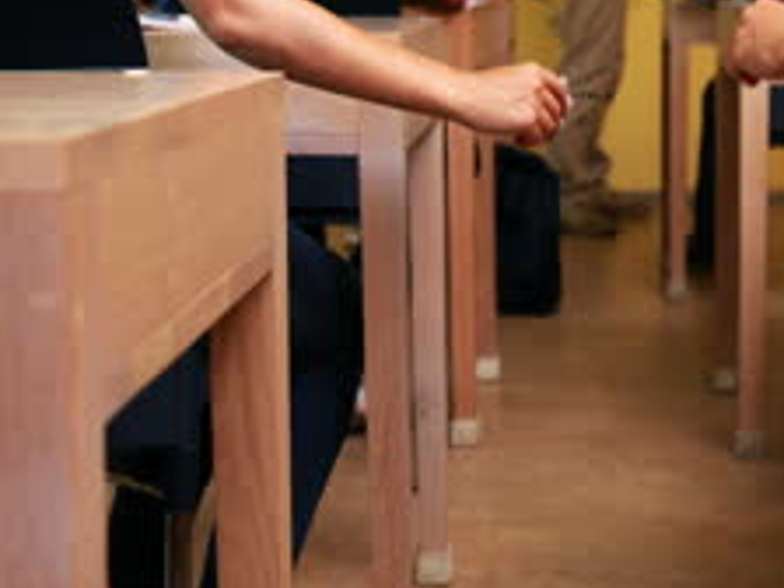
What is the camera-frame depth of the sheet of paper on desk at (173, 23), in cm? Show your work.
Edge pixels: (139, 19), (197, 24)
True size across the view ~ 5.8 cm
Size in the image = sqrt((197 - 139)**2 + (24 - 19)**2) = 58 px
Focal length ~ 1880 px
Depth = focal length * true size / size in the image = 1880 * 5.8 / 58 = 188.0 cm
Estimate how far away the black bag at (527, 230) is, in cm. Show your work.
Edge pixels: (526, 148), (528, 316)
True size across the view ~ 34.0 cm
Size in the image = sqrt((528 - 526)**2 + (316 - 148)**2) = 168 px
Depth = focal length * true size / size in the image = 1880 * 34.0 / 168 = 380.5 cm
